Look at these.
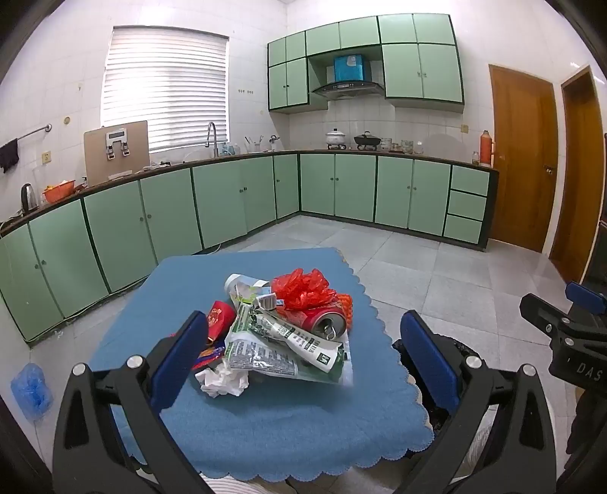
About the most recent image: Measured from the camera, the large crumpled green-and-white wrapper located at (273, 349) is 277 mm away.
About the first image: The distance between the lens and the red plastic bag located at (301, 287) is 343 mm.
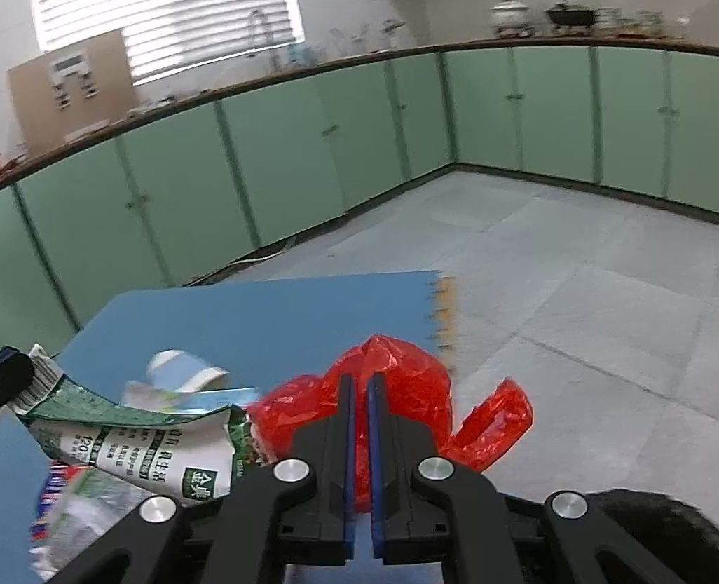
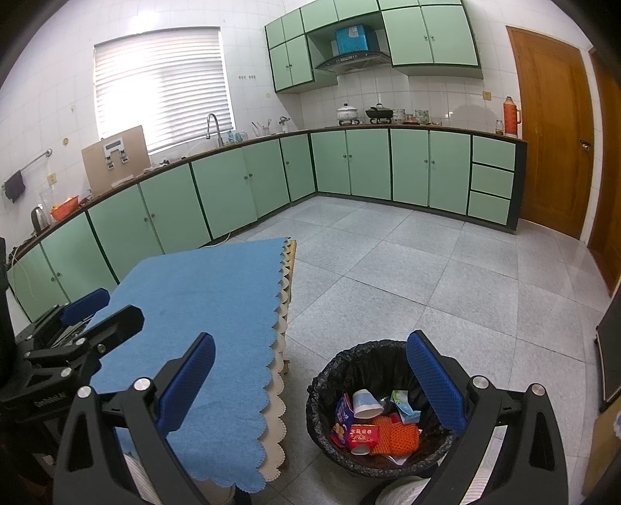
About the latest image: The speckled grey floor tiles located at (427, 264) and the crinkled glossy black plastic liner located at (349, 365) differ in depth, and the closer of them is the crinkled glossy black plastic liner.
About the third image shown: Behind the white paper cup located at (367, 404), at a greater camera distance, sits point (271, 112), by 1931 mm.
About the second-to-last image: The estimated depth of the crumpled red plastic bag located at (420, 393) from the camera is 136 mm.
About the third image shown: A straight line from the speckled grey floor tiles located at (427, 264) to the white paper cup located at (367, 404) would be 1008 mm long.
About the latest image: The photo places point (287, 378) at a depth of 824 mm.
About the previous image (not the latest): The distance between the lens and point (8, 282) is 1216 mm.
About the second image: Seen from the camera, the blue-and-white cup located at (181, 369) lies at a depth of 397 mm.
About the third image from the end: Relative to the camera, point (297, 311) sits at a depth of 325 mm.
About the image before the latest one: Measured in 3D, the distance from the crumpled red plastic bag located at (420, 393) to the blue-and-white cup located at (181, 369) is 329 mm.
